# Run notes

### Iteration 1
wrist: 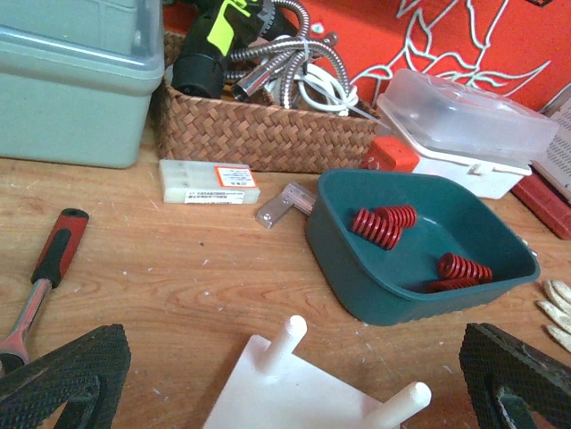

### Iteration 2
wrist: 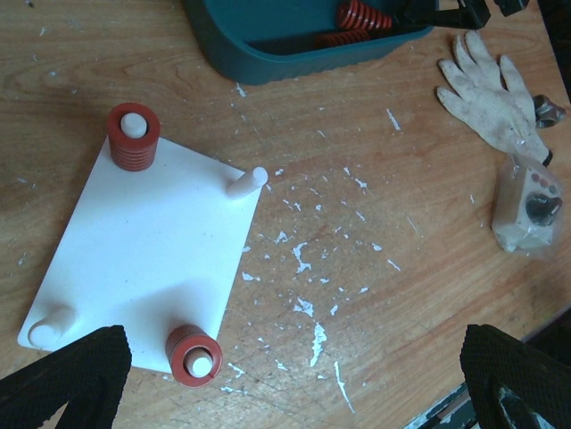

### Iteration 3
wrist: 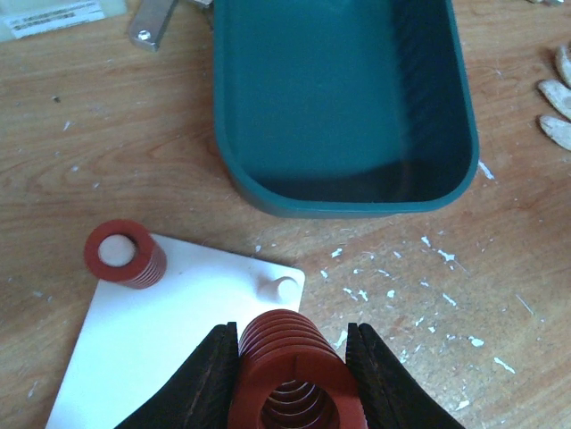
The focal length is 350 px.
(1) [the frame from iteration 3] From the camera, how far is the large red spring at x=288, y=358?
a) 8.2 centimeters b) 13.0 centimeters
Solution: a)
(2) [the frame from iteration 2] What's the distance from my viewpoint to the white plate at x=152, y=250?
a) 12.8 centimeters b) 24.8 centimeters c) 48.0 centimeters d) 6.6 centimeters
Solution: b)
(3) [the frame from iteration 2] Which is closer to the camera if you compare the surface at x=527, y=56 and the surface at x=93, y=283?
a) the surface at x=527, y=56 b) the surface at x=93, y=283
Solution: b)
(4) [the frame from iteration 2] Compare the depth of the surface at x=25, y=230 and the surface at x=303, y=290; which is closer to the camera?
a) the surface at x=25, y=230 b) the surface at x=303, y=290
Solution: a)
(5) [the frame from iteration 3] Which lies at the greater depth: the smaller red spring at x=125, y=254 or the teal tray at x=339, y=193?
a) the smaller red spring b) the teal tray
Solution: b)
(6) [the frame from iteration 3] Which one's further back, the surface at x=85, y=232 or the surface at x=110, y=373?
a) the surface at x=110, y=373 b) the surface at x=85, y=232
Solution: b)
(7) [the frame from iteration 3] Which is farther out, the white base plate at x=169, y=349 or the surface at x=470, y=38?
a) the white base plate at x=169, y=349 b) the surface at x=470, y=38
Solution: b)
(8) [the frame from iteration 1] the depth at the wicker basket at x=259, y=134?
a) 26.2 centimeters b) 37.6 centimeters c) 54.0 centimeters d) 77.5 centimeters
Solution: b)
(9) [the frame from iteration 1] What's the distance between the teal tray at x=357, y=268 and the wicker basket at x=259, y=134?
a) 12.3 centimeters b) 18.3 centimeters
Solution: b)
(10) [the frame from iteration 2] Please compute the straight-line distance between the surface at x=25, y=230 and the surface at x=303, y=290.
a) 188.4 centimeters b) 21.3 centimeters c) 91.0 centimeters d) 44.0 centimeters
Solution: b)
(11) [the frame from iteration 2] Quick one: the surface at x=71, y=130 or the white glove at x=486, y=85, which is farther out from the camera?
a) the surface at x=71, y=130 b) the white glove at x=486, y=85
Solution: b)
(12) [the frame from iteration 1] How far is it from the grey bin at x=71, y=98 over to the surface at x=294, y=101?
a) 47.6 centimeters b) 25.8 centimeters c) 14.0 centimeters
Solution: b)
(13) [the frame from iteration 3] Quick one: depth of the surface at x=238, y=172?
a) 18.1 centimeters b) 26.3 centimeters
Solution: a)
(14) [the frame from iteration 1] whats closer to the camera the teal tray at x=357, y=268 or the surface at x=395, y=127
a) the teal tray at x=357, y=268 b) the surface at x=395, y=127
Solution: a)
